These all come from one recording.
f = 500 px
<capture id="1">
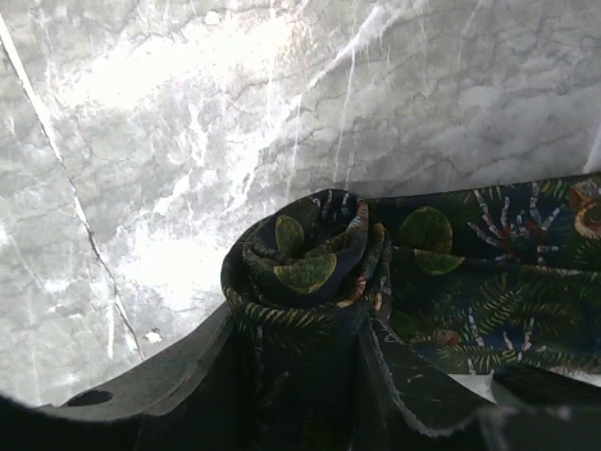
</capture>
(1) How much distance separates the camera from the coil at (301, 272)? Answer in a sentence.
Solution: From the viewpoint of this photo, the coil at (301, 272) is 11.4 centimeters away.
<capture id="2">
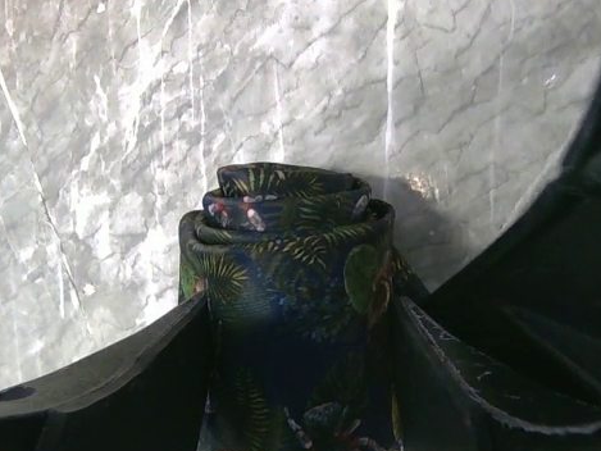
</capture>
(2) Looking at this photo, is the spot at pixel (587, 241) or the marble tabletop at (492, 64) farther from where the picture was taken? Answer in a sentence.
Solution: Ranking the spot at pixel (587, 241) and the marble tabletop at (492, 64) by depth, the farther comes out as the marble tabletop at (492, 64).
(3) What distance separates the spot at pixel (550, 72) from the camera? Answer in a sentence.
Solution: The estimated depth of the spot at pixel (550, 72) from the camera is 14.4 centimeters.
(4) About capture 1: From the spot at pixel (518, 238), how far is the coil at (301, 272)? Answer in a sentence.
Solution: The distance separating the spot at pixel (518, 238) and the coil at (301, 272) is roughly 8.5 centimeters.
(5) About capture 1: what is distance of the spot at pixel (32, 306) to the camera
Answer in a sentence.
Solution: Looking through the camera, the spot at pixel (32, 306) is about 20.6 centimeters away.
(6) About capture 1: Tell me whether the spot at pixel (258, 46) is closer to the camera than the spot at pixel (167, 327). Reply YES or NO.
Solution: YES
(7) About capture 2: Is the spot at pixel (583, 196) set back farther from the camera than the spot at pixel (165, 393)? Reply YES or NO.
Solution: NO
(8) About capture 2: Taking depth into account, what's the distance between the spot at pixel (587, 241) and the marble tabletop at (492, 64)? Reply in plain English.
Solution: Straight-line distance, the spot at pixel (587, 241) to the marble tabletop at (492, 64): 8.3 centimeters.
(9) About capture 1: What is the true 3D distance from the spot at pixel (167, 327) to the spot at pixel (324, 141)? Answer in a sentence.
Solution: As the crow flies, the spot at pixel (167, 327) to the spot at pixel (324, 141) is 9.7 centimeters.
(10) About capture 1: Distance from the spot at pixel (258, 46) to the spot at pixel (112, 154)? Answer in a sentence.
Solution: The vector from the spot at pixel (112, 154) to the spot at pixel (258, 46) has a length of 6.4 centimeters.
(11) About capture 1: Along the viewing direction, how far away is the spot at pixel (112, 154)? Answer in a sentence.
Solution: The camera is separated from the spot at pixel (112, 154) by 17.9 centimeters.
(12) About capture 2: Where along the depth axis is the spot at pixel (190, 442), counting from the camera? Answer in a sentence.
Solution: The z-distance from the camera to the spot at pixel (190, 442) is 12.0 centimeters.
